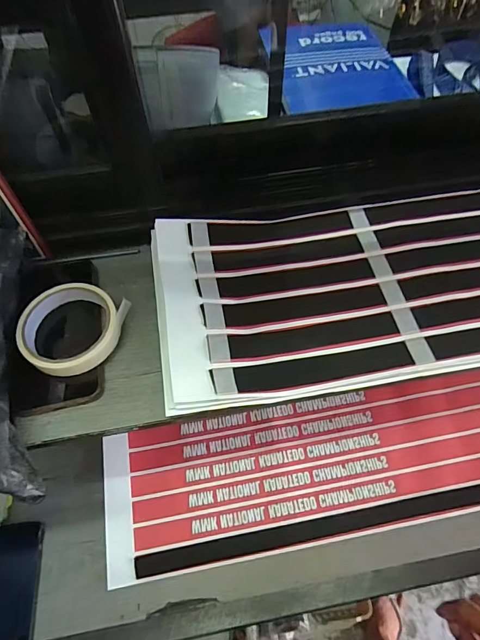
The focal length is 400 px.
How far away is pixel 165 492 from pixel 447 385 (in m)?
0.476

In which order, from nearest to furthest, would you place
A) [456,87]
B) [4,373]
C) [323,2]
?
[4,373], [456,87], [323,2]

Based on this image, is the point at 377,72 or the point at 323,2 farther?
the point at 323,2

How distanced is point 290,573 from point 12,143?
2.124 feet

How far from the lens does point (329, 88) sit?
54.9 centimetres

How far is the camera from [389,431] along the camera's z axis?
0.630 m

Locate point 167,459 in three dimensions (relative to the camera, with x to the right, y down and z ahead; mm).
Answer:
(-112, 215, 621)

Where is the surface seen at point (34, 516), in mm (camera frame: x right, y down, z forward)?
(-298, 284, 580)

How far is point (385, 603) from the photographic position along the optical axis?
1.116 m

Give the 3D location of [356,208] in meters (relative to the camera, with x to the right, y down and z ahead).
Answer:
(0.139, -0.133, 0.476)

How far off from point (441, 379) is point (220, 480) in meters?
0.388

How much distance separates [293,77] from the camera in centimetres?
55.6

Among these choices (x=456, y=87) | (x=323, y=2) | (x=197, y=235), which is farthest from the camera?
(x=323, y=2)

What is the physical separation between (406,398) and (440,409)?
53 millimetres

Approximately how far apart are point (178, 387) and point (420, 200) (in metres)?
0.381

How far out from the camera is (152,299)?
42.8 centimetres

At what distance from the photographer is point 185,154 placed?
50.3 cm

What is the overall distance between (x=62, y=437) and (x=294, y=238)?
314mm

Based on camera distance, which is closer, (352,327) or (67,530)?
(352,327)

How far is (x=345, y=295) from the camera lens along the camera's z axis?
42.1 cm

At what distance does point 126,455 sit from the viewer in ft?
2.025

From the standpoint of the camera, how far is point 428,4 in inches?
69.34

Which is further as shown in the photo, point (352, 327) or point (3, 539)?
point (3, 539)
